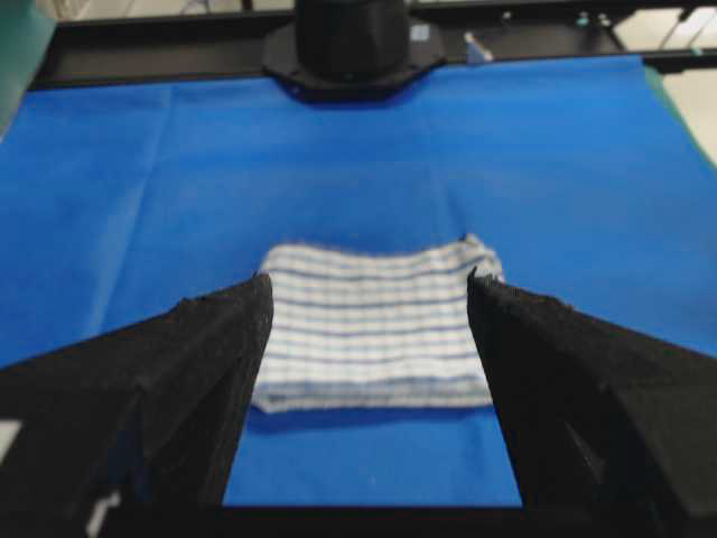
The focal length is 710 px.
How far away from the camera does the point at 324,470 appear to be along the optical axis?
0.423 m

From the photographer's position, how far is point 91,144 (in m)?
0.728

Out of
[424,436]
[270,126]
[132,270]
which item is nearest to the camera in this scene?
[424,436]

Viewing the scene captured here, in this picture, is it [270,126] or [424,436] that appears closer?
[424,436]

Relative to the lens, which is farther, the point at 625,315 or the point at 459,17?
the point at 459,17

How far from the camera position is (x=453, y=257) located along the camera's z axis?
53.2 cm

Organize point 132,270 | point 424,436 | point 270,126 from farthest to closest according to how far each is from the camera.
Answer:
1. point 270,126
2. point 132,270
3. point 424,436

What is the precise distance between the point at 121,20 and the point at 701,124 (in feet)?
2.298

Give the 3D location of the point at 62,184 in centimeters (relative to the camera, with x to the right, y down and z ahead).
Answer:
(-27.4, -8.8, 67.7)

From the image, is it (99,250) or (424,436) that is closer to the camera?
(424,436)

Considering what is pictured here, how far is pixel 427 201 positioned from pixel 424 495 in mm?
285

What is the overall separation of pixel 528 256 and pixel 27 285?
1.320ft

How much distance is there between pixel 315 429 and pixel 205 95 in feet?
1.551

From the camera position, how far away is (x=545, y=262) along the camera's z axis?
21.62 inches

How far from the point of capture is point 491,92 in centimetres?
75.3

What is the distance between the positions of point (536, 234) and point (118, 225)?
358mm

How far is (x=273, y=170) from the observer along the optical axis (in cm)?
66.7

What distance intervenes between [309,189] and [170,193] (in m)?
0.130

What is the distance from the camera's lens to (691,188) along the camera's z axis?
61.0 centimetres

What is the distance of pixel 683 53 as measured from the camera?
79.5 cm

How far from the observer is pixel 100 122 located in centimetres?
75.9

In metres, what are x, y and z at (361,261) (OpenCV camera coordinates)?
(0.011, -0.010, 0.543)

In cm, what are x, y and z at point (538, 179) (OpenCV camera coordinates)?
(17.1, -8.5, 63.1)
